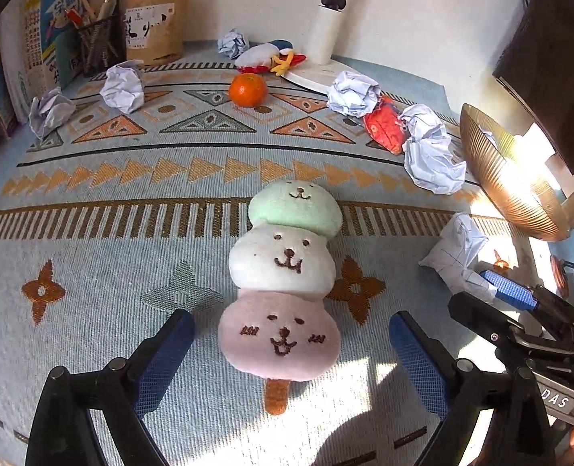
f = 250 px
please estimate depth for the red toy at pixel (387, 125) Roughly 23.3 cm from the viewpoint.
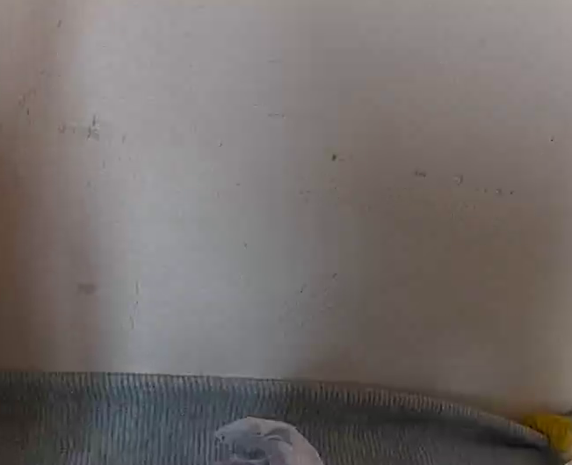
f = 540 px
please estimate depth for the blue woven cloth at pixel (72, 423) Roughly 13.0 cm from the viewpoint.
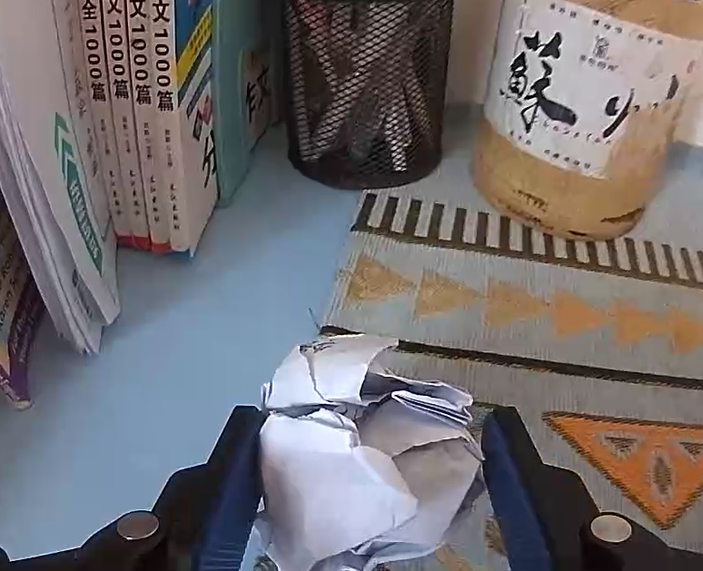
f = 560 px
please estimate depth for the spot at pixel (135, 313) Roughly 19.9 cm from the viewpoint.
